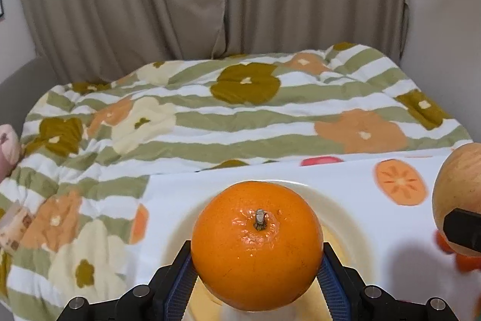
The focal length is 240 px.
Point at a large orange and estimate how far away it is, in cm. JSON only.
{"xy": [256, 266], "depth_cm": 8.2}
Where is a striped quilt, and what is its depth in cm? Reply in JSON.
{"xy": [95, 142], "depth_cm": 66.6}
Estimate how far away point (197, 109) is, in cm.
73.9
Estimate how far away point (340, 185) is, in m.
0.287
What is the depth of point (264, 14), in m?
0.948
